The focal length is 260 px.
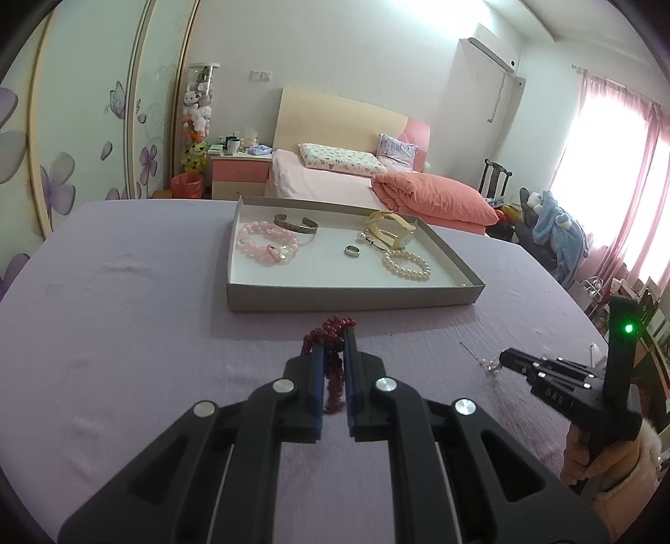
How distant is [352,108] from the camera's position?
6.245 ft

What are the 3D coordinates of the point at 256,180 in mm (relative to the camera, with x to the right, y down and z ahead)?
(-585, -705, 1811)

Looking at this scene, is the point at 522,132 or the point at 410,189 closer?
the point at 410,189

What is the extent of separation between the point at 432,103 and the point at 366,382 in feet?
9.293

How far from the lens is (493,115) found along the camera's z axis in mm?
2254

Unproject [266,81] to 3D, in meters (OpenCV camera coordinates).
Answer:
(-0.544, -1.559, 1.614)

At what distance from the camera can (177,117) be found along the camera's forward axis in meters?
1.481

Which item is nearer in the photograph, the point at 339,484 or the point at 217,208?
the point at 339,484

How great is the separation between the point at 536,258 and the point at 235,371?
227.4cm

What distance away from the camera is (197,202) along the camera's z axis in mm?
392

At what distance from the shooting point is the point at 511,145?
2.308 metres

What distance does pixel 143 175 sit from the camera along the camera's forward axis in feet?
3.988

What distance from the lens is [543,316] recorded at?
0.369m

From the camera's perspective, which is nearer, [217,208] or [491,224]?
[217,208]

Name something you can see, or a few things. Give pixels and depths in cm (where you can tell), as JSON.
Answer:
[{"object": "dark red bead strand", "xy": [331, 335]}, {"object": "lilac-covered counter", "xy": [126, 335], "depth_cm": 17.1}, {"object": "grey tray", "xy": [352, 297], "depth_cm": 25.5}]

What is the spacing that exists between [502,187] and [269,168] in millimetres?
2499

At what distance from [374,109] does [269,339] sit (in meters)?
2.344

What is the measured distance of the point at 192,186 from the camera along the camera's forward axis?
1.579 meters
